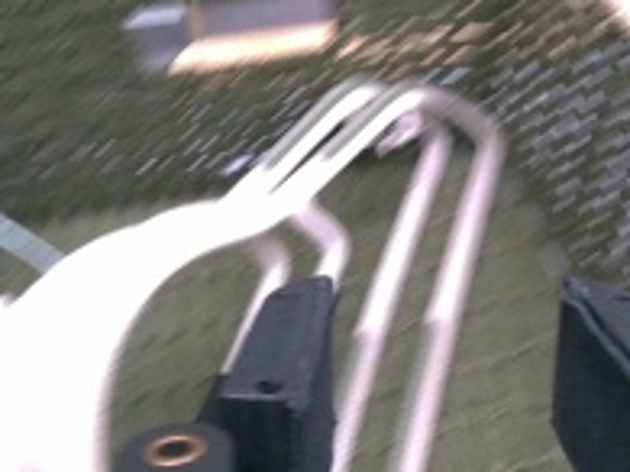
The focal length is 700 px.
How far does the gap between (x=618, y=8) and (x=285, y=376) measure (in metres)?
0.226

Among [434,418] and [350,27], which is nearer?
[434,418]

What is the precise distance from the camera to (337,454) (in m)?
0.264

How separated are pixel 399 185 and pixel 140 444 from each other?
292mm

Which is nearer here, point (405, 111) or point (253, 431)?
point (253, 431)

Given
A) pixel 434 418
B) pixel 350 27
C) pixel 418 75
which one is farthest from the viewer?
pixel 418 75

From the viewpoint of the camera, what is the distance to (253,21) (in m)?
1.590

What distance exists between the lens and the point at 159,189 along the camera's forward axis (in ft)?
1.161

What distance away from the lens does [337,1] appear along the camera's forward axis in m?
0.306

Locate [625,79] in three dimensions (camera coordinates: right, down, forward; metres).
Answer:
(0.110, -0.056, 0.245)

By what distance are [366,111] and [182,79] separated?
3.38 inches

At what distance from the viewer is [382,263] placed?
322 millimetres

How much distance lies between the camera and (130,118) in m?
0.323

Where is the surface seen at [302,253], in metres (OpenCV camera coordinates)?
(-0.005, 0.009, 0.328)

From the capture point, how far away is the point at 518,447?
0.261 meters

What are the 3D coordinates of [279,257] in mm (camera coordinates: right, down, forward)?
(-16, 10, 327)

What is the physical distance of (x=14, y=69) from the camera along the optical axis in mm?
295

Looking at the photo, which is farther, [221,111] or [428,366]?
[221,111]

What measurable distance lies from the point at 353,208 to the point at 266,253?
0.049 m

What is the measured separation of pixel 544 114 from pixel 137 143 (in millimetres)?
184

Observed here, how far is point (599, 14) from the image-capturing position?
25.5 centimetres

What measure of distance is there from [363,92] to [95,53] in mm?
119

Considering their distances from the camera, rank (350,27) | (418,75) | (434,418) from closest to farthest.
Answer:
(434,418) → (350,27) → (418,75)
